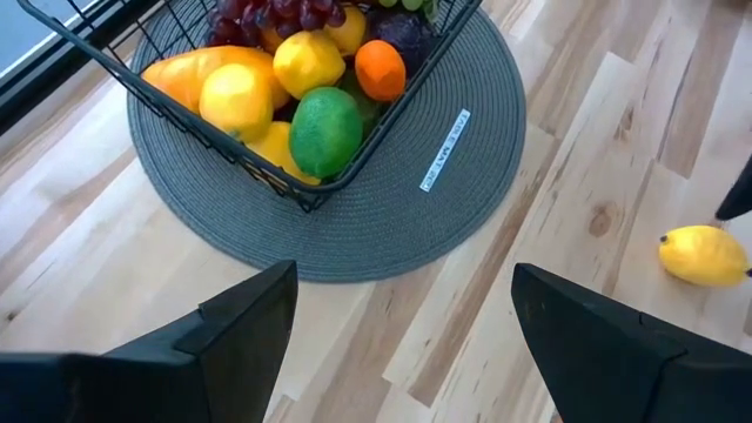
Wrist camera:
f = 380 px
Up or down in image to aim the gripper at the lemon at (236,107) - up
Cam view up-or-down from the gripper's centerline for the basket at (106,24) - up
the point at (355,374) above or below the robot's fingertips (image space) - below
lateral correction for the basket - left 25 centimeters
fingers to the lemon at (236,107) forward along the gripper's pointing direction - 16 centimeters
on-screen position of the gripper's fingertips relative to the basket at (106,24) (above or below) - below
